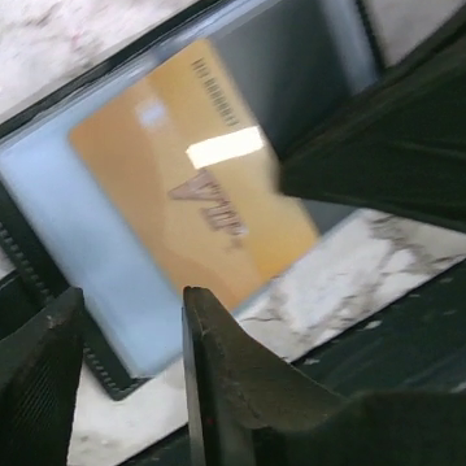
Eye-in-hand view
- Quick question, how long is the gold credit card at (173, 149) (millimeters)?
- 84 millimeters
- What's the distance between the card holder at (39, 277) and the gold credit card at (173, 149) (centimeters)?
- 6 centimeters
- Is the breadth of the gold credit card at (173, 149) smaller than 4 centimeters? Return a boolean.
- false
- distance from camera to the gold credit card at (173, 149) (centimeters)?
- 18 centimeters
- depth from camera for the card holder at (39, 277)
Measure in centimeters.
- 18 centimeters
